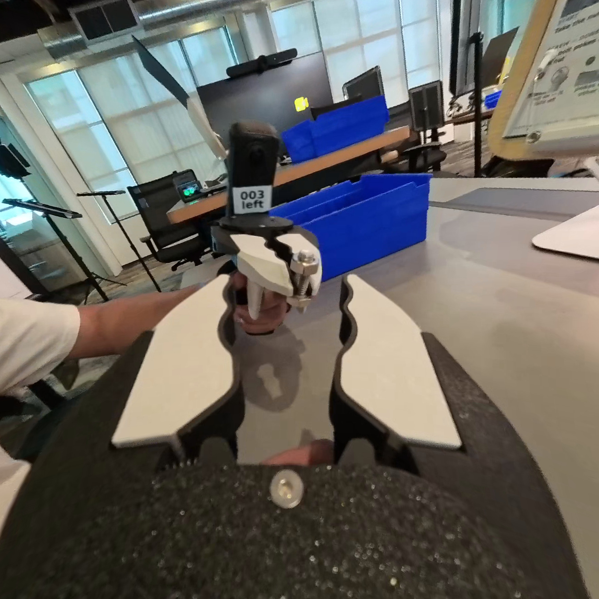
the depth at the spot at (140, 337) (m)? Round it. 0.09 m.
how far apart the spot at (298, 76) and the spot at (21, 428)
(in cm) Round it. 433 cm.
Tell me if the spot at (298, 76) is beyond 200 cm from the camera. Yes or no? Yes.
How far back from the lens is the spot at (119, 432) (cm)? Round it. 6 cm.
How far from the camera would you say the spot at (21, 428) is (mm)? 1431 mm.
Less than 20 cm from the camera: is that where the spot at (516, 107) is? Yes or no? No.
